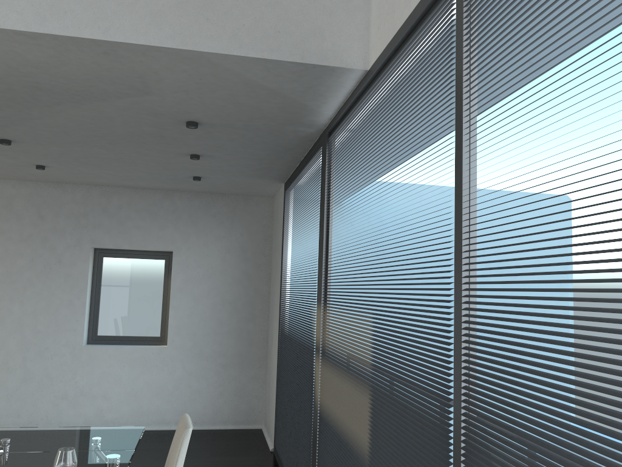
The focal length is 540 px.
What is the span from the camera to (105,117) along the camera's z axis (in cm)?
362

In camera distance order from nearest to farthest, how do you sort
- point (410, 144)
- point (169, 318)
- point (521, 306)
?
point (521, 306), point (410, 144), point (169, 318)

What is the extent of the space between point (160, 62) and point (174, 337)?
13.4 ft

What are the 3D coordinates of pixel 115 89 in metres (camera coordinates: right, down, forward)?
(-1.13, -0.83, 3.10)

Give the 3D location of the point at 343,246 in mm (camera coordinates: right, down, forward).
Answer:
(188, 76, 3122)

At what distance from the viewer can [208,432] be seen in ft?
19.6

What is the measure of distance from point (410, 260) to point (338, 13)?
138 cm

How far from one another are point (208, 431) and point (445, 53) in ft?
17.4

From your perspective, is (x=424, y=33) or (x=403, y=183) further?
(x=403, y=183)

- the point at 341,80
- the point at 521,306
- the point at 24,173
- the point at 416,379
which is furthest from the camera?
the point at 24,173

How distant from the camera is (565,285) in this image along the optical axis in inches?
44.5

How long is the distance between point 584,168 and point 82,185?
5.94 metres

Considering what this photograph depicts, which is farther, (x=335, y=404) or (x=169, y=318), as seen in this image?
(x=169, y=318)

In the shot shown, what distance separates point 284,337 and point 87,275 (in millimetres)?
2508

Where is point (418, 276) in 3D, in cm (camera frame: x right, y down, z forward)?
(40, 16, 199)

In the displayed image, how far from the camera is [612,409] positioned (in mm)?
984

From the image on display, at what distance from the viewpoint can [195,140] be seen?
4.11 meters

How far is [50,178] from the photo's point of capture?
5.81m

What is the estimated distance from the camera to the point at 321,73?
2761mm

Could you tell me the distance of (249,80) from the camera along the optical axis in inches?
114

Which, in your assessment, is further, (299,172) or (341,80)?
(299,172)

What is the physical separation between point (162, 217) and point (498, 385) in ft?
17.7

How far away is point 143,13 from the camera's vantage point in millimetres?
2516
